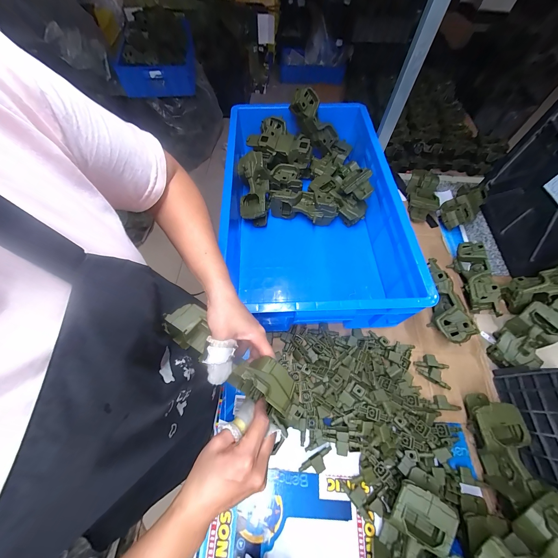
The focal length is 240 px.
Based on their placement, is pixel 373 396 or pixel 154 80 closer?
pixel 373 396

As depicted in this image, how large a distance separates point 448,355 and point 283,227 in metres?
0.509

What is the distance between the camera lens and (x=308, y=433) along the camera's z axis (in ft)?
1.437

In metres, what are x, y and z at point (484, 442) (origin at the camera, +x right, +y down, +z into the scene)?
(0.350, 0.279, 0.402)

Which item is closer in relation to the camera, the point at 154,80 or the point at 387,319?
the point at 387,319

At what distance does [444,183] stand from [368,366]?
687mm

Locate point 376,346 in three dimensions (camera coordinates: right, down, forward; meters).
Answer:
(0.200, 0.140, 0.487)

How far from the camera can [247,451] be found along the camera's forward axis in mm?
226

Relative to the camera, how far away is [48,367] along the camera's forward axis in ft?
0.496

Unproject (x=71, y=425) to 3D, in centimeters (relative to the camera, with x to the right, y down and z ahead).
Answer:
(-13.6, 9.6, 15.4)

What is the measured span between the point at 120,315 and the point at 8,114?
5.81 inches

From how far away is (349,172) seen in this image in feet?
2.133

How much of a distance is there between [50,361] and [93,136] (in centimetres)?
19.3

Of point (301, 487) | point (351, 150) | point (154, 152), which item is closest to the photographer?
point (154, 152)

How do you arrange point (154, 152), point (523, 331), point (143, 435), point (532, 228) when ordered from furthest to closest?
point (532, 228) > point (523, 331) > point (154, 152) > point (143, 435)

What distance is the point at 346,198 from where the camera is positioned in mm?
636

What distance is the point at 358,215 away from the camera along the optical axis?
24.72 inches

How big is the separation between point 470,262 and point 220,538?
0.744m

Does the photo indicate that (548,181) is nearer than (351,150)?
Yes

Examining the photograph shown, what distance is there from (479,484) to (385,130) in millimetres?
765

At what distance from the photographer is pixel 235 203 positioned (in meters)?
0.638

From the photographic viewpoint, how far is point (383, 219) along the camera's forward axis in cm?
56.8

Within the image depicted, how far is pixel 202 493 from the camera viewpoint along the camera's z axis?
21.8 cm
